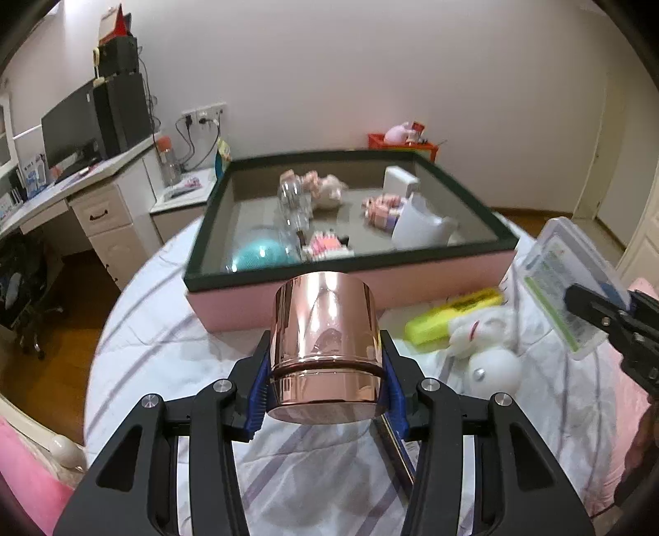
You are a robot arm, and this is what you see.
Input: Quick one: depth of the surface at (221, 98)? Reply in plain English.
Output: Maybe 968 millimetres.
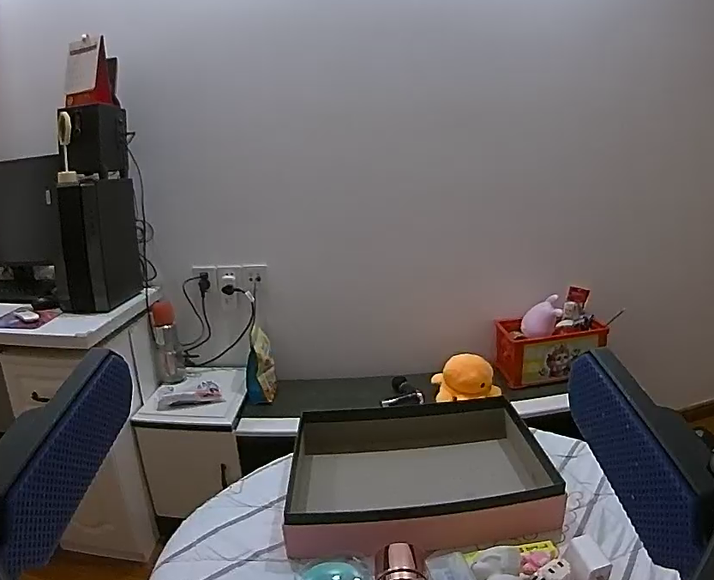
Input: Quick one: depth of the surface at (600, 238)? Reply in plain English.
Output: Maybe 1670 millimetres.
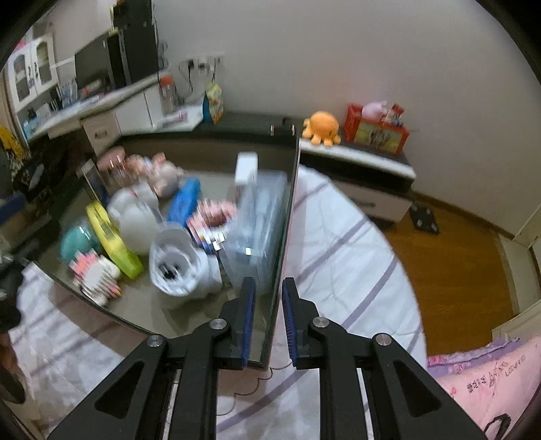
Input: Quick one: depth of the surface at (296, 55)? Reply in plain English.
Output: Maybe 796 millimetres.
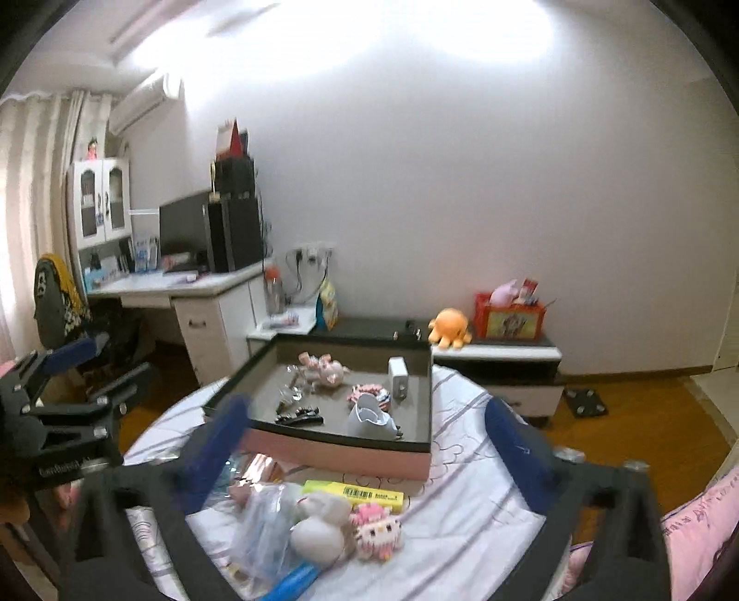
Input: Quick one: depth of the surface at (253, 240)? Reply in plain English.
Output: Maybe 1373 millimetres.
